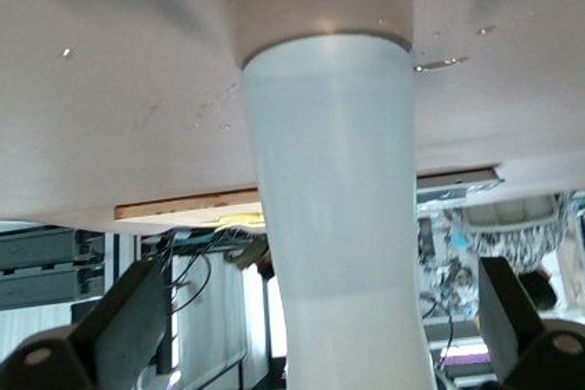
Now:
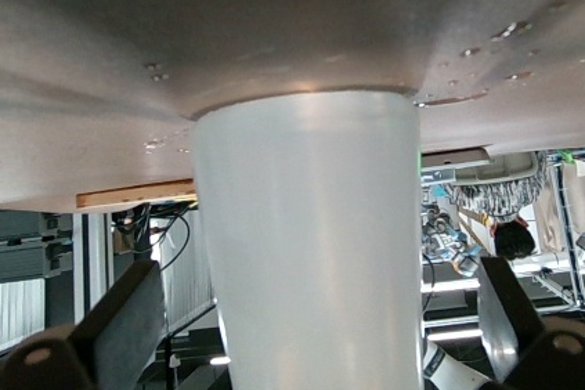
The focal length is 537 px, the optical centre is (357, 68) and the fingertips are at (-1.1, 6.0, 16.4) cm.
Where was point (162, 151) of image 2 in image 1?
[209, 126]
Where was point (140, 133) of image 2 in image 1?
[202, 87]
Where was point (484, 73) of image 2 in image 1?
[458, 24]
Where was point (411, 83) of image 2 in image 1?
[404, 32]
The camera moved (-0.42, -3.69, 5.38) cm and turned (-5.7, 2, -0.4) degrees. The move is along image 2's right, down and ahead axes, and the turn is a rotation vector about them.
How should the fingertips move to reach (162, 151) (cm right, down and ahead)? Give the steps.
In image 1: (209, 126)
Lens distortion: small
Without the rotation = (209, 126) rotated by (5.7, -2, 0.4) degrees = (189, 72)
Disparity in y = 72 − 151 = -79 px
Pixels from centre = 72 − 68 = 4 px
Depth = (focal length × move down − pixels from centre × move ahead) / disparity = (537 × (-3.69) − 4 × 5.38) / (-79) = (-1981.53 − 21.52) / (-79) = -2003.05 / (-79) = 25.4 cm
Right of the camera = (x − centre x) × depth / focal length = (162 − 357) × 25.4 / 537 = -9.2 cm
Down from the camera = (y − centre y) × depth / focal length = (151 − 68) × 25.4 / 537 = 3.9 cm
From the fingertips = (right, down, depth) − fingertips = (-9.2, 3.9, 25.4) − (-1.1, 6.0, 16.4) = (-8.1, -2.1, 9.0) cm
If I closed now, would that point be between the fingertips? no
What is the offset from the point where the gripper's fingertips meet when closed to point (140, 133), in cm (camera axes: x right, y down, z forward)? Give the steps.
In image 1: (202, 87)
Lens distortion: small
Without the rotation = (202, 87) rotated by (5.7, -2, 0.4) degrees = (181, 32)
Disparity in y = 32 − 133 = -101 px
Pixels from centre = 32 − 68 = -36 px
Depth = (focal length × move down − pixels from centre × move ahead) / disparity = (537 × (-3.69) − (-36) × 5.38) / (-101) = (-1981.53 − (-193.68)) / (-101) = -1787.85 / (-101) = 17.7 cm
Right of the camera = (x − centre x) × depth / focal length = (140 − 357) × 17.7 / 537 = -7.2 cm
Down from the camera = (y − centre y) × depth / focal length = (133 − 68) × 17.7 / 537 = 2.1 cm
From the fingertips = (right, down, depth) − fingertips = (-7.2, 2.1, 17.7) − (-1.1, 6.0, 16.4) = (-6.1, -3.9, 1.3) cm
If I closed now, would that point be between the fingertips? no
